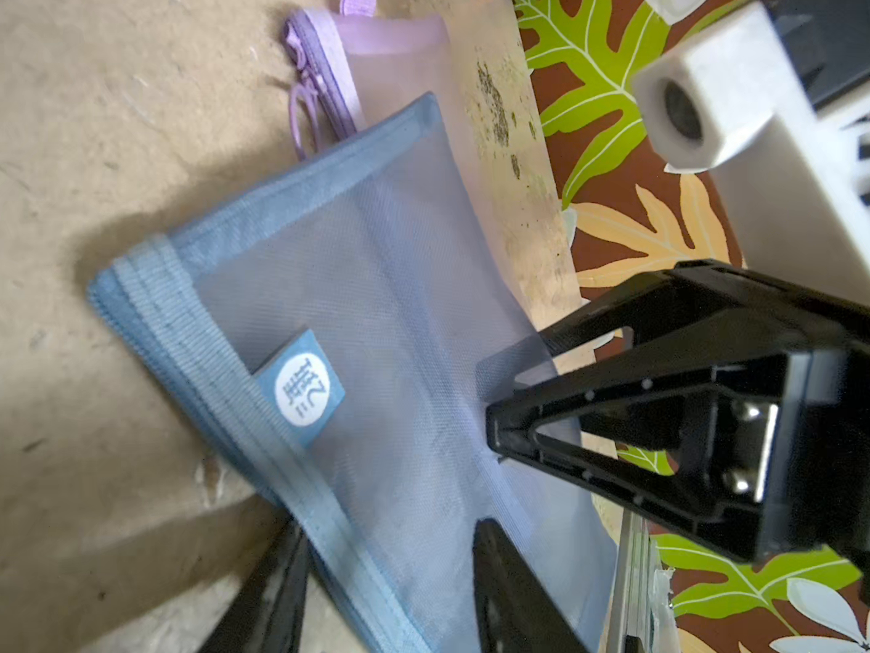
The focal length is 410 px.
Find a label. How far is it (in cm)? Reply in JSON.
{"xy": [302, 390], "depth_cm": 10.1}
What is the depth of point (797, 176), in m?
0.110
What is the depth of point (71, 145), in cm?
7.6
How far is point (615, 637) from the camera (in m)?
0.314
